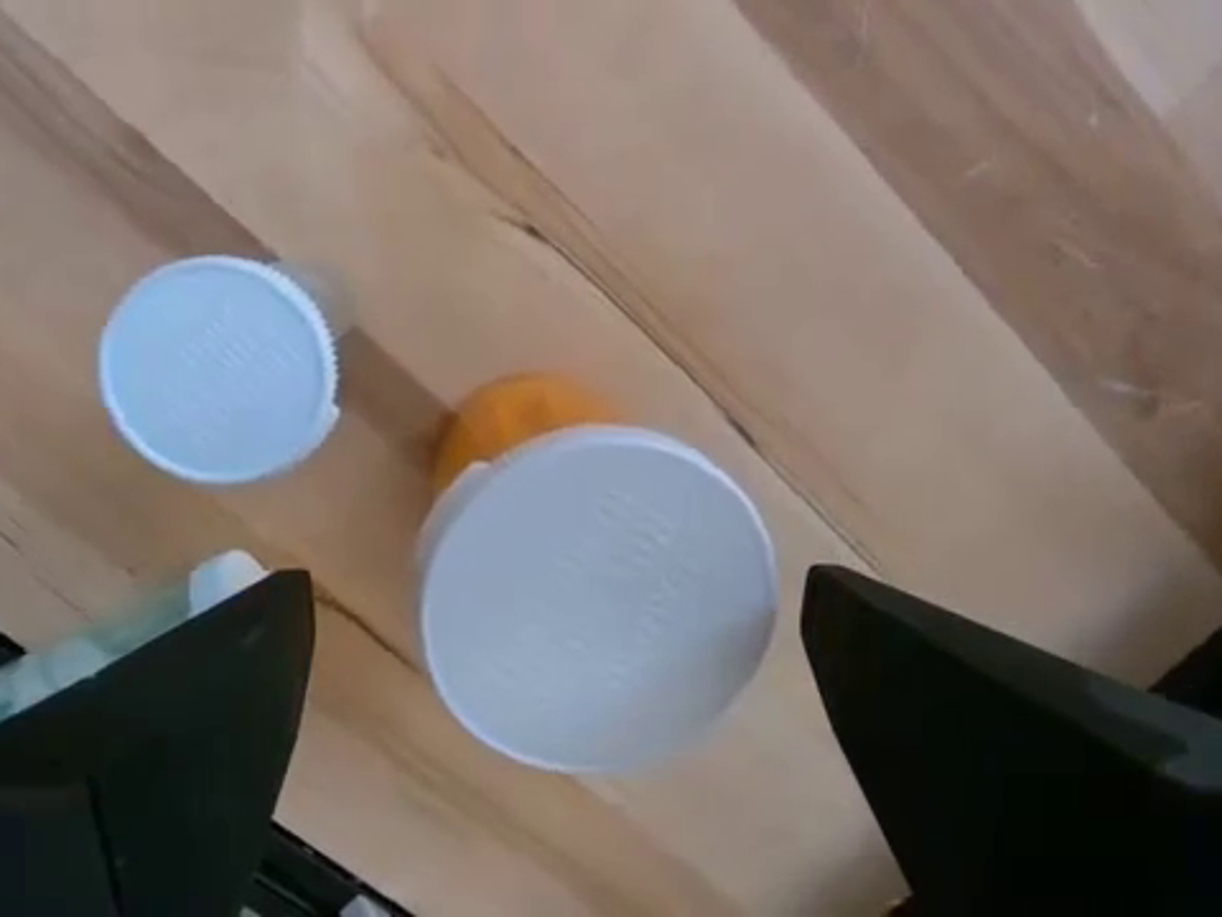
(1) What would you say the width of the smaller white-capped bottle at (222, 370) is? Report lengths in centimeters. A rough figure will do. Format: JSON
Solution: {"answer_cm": 3}
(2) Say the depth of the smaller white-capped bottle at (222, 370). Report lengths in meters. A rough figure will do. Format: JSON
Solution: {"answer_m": 0.09}
